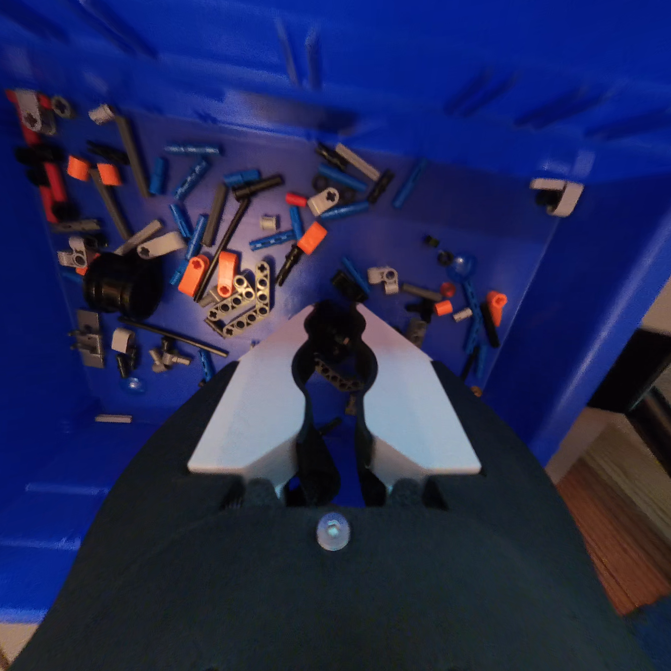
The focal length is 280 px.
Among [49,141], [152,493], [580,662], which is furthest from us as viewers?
[49,141]

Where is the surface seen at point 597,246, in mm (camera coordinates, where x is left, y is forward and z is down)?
(-118, 127, -40)

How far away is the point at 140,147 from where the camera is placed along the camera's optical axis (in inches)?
5.11

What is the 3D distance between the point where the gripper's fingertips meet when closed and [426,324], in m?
0.056

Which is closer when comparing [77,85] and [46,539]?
[77,85]

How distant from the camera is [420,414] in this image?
0.248ft

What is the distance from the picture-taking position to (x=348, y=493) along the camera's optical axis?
0.175 meters

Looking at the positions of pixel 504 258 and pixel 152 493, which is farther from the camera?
pixel 504 258

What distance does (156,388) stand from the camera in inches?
7.35

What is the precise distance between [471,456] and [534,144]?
0.360 feet

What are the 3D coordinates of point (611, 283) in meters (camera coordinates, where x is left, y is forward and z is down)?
(-0.117, 0.119, -0.022)

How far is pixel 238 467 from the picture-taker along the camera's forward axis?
0.063 m

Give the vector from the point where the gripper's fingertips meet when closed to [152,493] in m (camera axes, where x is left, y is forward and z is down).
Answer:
(0.038, -0.093, 0.048)

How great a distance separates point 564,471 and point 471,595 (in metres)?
0.263

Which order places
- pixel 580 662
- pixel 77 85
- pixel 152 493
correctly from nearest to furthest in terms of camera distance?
pixel 580 662 → pixel 152 493 → pixel 77 85

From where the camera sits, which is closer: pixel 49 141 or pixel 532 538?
pixel 532 538

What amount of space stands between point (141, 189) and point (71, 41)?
6.2cm

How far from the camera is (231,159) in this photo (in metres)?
0.133

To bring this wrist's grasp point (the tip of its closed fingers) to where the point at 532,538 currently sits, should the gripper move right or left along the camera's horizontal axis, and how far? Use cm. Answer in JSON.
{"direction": "right", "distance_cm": 3.6}

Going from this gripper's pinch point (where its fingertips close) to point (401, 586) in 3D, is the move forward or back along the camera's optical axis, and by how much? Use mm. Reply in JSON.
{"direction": "back", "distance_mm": 109}

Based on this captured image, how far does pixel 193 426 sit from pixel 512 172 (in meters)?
0.167

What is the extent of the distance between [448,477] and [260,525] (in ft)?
0.130

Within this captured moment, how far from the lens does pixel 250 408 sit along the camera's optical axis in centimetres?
7.8

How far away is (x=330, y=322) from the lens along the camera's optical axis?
0.157m

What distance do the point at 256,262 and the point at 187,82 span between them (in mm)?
76

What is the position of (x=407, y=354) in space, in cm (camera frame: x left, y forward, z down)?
(-2.5, 9.8, 0.7)

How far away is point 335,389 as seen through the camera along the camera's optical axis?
19.1 centimetres
